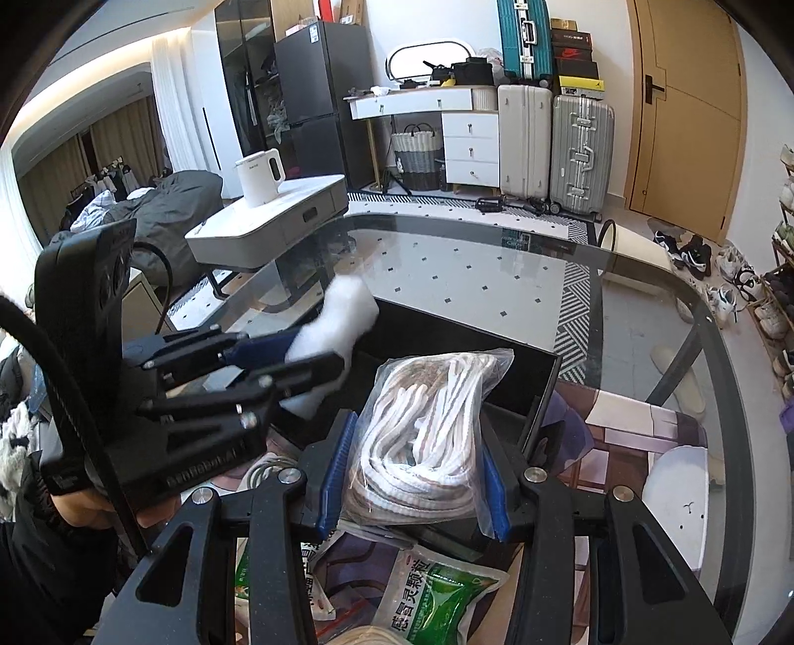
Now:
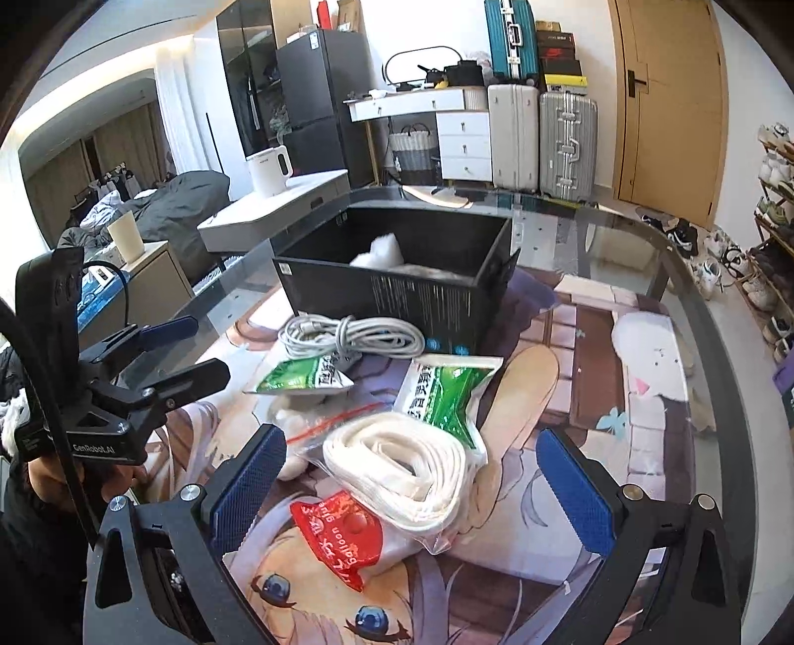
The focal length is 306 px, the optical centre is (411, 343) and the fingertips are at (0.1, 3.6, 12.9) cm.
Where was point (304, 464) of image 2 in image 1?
out of view
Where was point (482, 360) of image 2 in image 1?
[484, 570]
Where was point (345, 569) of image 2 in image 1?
out of view
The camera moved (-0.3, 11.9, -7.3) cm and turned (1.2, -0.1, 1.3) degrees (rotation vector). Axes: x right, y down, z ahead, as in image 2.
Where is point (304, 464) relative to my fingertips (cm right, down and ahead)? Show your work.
Match in image 1: out of view, so can't triangulate
Depth by eye ≈ 15.8 cm
Right of the camera ≈ -6.2 cm
Down from the camera ≈ 6.9 cm
Offset = (right, down, depth) - fingertips = (-6.2, 6.9, 15.8) - (0.1, 3.6, 12.9) = (-6.3, 3.3, 2.9) cm
Would closing now pinch that exact spot? no
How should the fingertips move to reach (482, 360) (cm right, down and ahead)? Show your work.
Match in image 1: (484, 570)
Lens distortion: too large to triangulate
Depth by eye ≈ 20.2 cm
Right of the camera = (x - centre x) · depth / focal length = (482 - 411) · 20.2 / 306 = 4.7 cm
Down from the camera = (y - centre y) · depth / focal length = (360 - 343) · 20.2 / 306 = 1.1 cm
Offset = (right, down, depth) - fingertips = (4.7, 1.1, 20.2) - (0.1, 3.6, 12.9) = (4.6, -2.5, 7.3) cm
Would closing now pinch that exact spot? no
